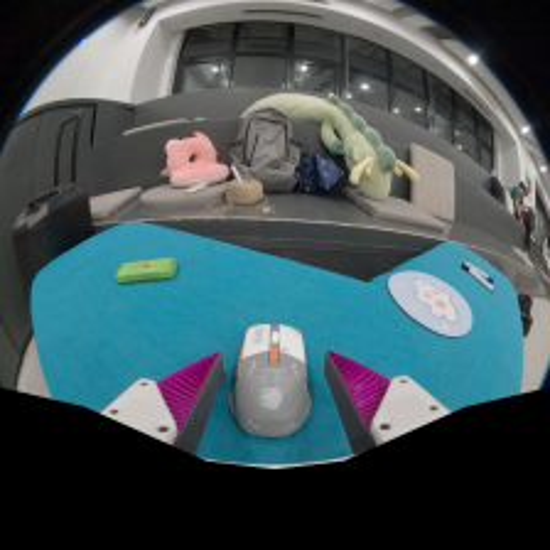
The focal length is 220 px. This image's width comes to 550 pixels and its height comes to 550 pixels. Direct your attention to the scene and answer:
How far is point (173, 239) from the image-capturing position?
1.562ft

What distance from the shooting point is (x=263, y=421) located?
137mm

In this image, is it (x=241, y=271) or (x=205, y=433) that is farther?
(x=241, y=271)

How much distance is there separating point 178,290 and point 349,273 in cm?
59.4

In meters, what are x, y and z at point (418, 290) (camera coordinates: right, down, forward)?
(0.268, 0.031, 0.336)

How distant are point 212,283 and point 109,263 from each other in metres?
0.260

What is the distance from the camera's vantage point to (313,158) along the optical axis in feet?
3.046

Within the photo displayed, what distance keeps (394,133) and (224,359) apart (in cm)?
215.1

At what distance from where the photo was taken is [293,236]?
2.157 feet

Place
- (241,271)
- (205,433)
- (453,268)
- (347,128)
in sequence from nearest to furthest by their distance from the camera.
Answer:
(205,433)
(241,271)
(453,268)
(347,128)

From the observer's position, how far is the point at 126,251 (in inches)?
16.13

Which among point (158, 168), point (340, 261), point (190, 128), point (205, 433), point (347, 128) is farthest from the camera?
point (158, 168)

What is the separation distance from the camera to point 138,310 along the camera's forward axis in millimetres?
259

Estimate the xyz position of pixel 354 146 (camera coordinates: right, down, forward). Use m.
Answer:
(0.362, -0.583, 0.803)

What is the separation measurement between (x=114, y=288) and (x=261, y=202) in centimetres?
64.3

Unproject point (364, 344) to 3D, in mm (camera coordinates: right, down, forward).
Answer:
(110, 87, 239)

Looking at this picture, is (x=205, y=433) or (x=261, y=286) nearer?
(x=205, y=433)

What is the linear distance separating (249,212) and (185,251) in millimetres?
316

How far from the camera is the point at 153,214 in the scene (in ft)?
2.090

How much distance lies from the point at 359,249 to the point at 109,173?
1.475 metres

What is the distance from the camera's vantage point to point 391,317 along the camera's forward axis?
0.919 feet

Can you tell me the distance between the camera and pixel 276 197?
0.907m
